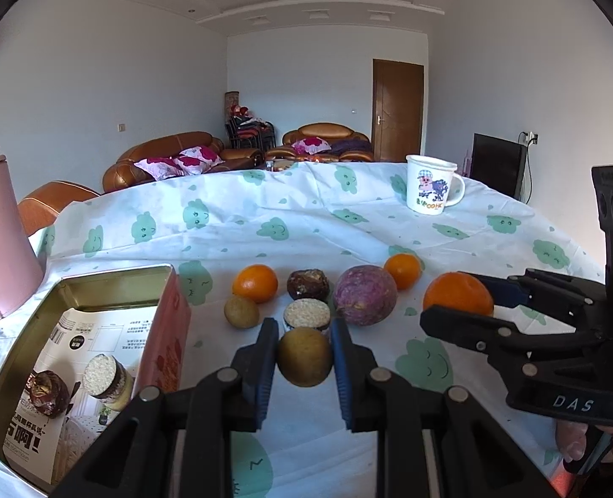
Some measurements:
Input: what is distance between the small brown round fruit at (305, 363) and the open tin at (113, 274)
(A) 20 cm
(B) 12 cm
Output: A
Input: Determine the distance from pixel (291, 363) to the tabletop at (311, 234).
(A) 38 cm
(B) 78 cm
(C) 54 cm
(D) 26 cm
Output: D
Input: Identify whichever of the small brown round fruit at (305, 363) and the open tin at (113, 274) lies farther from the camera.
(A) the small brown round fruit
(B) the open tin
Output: B
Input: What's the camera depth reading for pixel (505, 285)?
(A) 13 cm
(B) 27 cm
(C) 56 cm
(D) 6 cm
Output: A
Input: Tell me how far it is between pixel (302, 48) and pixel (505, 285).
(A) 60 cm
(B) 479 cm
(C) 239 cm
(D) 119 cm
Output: B
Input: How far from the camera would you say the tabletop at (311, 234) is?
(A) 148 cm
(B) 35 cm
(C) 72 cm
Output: B
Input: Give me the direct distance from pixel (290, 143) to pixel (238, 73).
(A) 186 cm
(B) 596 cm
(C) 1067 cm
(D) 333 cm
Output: A
